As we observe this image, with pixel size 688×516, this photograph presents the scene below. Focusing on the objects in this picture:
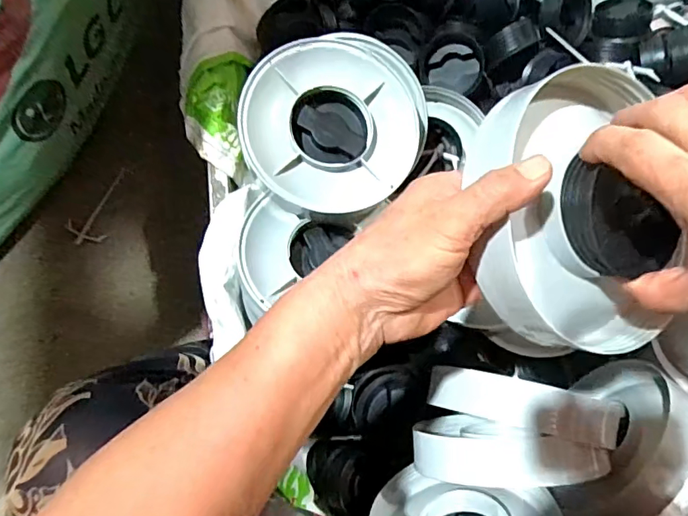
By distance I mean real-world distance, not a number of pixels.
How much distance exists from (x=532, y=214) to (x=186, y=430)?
7.97 inches

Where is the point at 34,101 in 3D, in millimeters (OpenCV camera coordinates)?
(-358, -181, 604)

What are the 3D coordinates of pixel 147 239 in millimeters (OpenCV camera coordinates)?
(-283, -27, 747)

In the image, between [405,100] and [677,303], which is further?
[405,100]

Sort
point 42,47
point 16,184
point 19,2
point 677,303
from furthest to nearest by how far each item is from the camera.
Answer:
point 16,184
point 42,47
point 19,2
point 677,303

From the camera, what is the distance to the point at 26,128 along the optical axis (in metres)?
0.605

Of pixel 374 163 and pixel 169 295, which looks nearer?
pixel 374 163

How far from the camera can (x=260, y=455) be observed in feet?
0.756

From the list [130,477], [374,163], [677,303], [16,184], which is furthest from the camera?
[16,184]

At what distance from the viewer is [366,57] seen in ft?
1.505

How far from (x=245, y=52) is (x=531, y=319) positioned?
0.459 meters

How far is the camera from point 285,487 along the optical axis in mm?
483

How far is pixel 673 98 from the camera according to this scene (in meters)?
0.229

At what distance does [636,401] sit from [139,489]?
0.415 meters

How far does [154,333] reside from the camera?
0.728 metres

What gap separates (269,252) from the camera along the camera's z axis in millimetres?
460

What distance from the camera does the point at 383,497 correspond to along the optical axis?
46.1 centimetres

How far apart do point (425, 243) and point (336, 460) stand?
0.338 meters

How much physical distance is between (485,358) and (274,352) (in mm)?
375

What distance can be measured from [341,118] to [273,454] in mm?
312

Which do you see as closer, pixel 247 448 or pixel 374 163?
pixel 247 448

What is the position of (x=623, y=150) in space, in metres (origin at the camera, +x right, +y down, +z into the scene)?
(0.125, -0.048, 0.225)

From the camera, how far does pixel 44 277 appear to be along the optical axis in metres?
0.782
